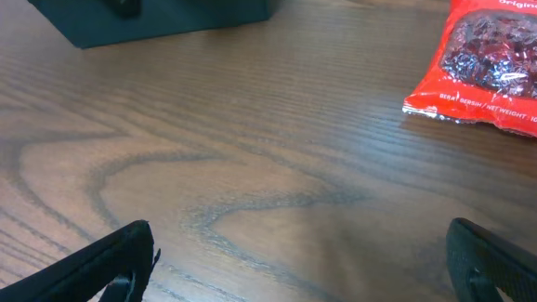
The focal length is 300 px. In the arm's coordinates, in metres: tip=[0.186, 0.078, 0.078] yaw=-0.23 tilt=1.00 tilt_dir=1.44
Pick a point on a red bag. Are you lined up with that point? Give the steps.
Red bag: pixel (511, 71)
Where the gripper would land if lowered straight down: (318, 279)
Gap right in the image ≈ 0.124 m
Gap up in the image ≈ 0.108 m
Image right, in the arm's axes = (cos(yaw), sin(yaw)) = (cos(-0.23), sin(-0.23)) = (0.974, -0.228)
Image up, in the arm's axes = (-sin(yaw), cos(yaw)) = (0.228, 0.974)
Move = gap right · image right + gap up · image up = 0.124 · (0.974, -0.228) + 0.108 · (0.228, 0.974) = (0.145, 0.077) m
Target = tip + move = (0.186, 0.078) + (0.145, 0.077) = (0.331, 0.155) m
Length of the move = √(0.145² + 0.077²) = 0.164 m
Lined up (within 0.02 m)? 0.164 ≥ 0.02, so no
